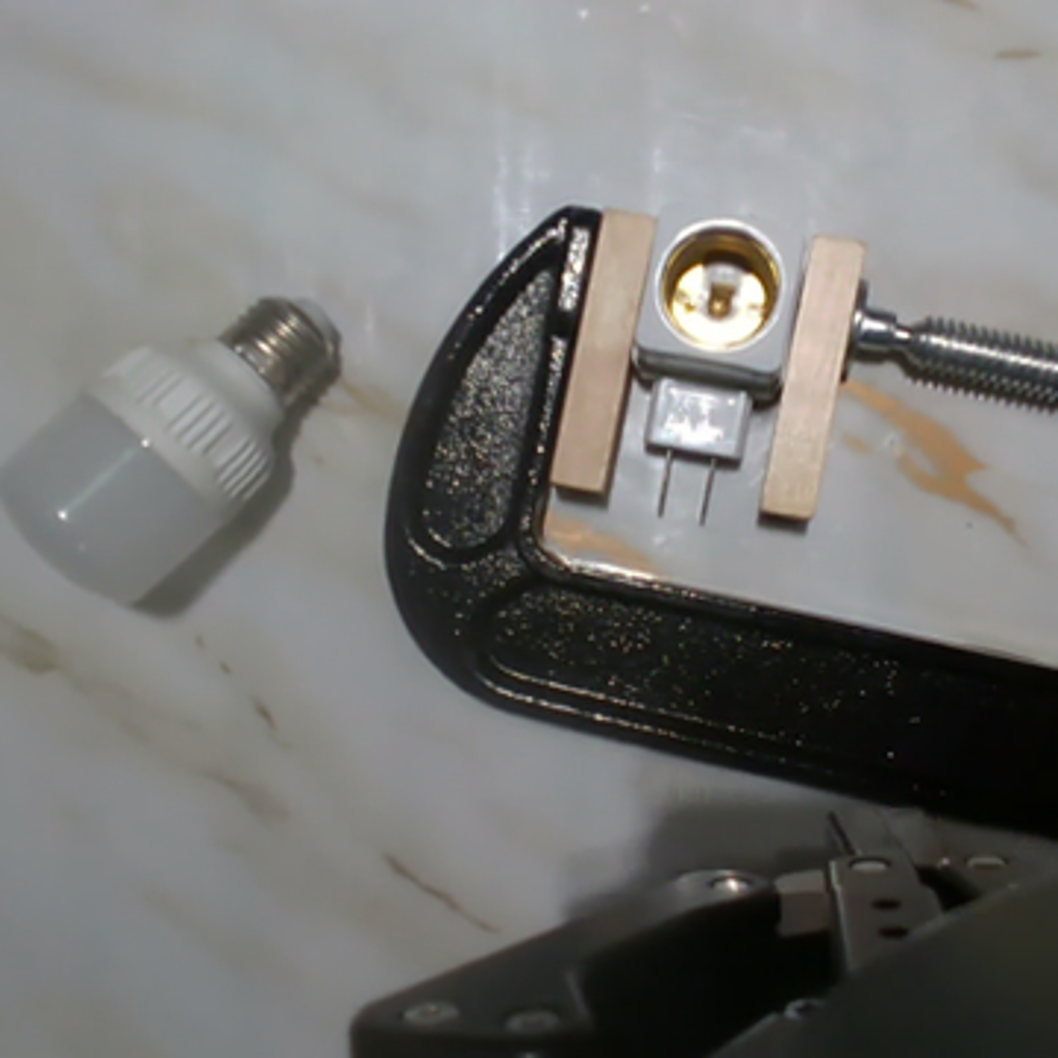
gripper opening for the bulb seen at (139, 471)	4.7 cm
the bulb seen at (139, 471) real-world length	9.5 cm
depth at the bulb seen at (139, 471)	32.9 cm
